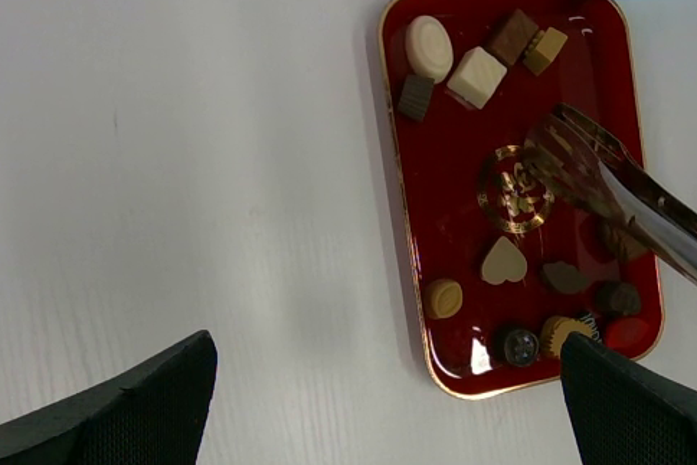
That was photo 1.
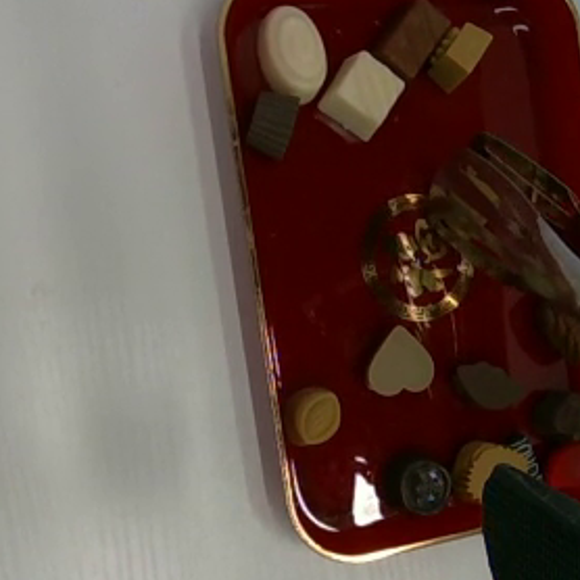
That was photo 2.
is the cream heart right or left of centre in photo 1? right
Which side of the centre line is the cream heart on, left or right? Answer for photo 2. right
